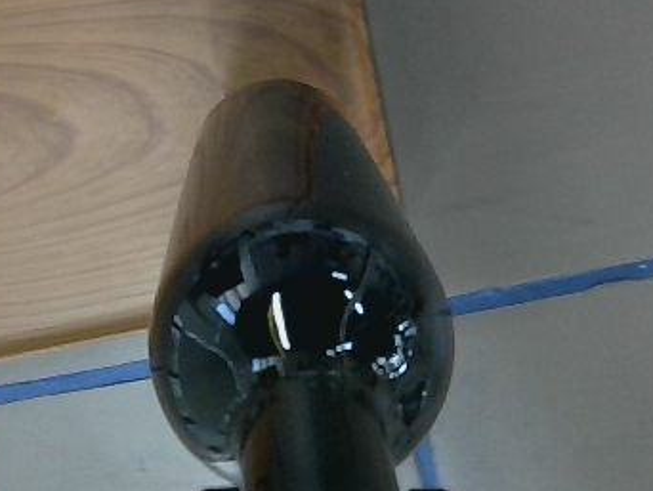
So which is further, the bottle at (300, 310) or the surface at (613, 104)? The farther one is the surface at (613, 104).
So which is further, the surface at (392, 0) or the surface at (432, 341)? The farther one is the surface at (392, 0).
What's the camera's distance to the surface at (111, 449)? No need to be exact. It's about 462 millimetres away.
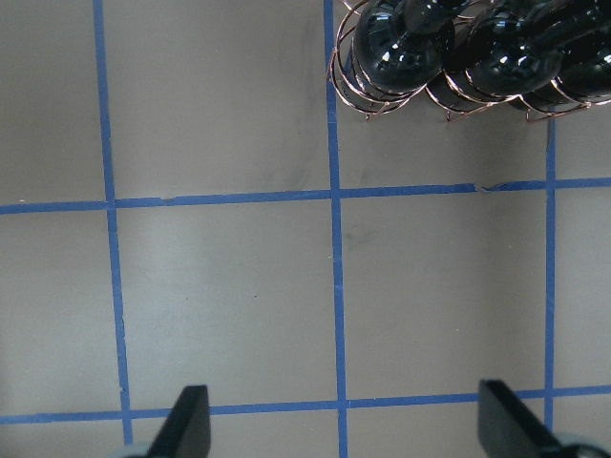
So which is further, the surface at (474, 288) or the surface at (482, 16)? The farther one is the surface at (474, 288).
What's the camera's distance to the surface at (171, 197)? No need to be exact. It's about 479 millimetres away.
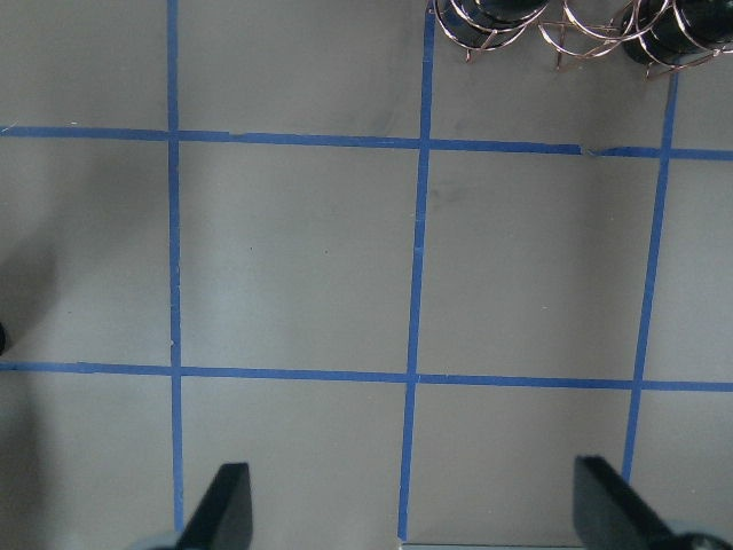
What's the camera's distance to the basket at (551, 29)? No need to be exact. It's about 498 millimetres away.
